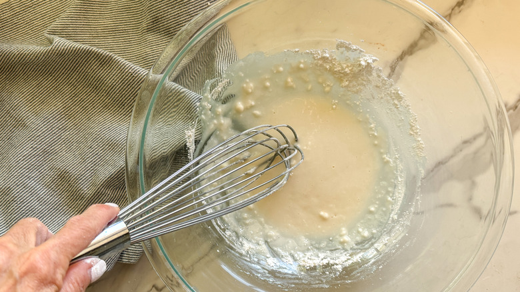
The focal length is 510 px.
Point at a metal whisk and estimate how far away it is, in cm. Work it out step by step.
Pixel: (205, 189)
Edges: (73, 259), (295, 141)
Size in the image = sqrt((295 - 73)^2 + (259 - 141)^2) = 251 px
Real size: about 20.4 cm
Distance = focal length * real size / size in the image = 510 * 20.4 / 251 = 41.5 cm
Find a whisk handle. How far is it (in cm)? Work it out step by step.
Pixel: (107, 242)
Edges: (71, 263), (128, 230)
Size in the image = sqrt((128 - 71)^2 + (263 - 230)^2) = 66 px
Real size: about 4.2 cm
Distance = focal length * real size / size in the image = 510 * 4.2 / 66 = 32.5 cm
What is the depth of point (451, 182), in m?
0.422
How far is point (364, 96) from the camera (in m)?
0.462
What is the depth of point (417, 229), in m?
0.433
